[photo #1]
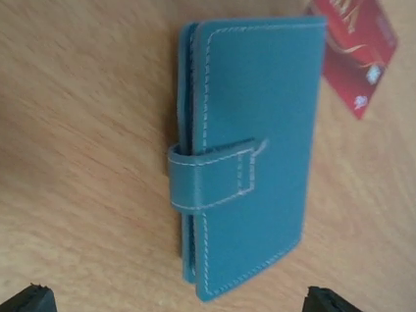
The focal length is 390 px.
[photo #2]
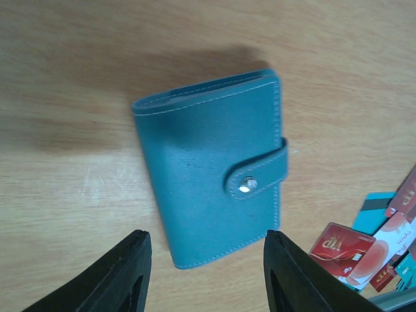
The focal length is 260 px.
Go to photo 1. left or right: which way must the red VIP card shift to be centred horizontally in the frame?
left
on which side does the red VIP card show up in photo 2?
right
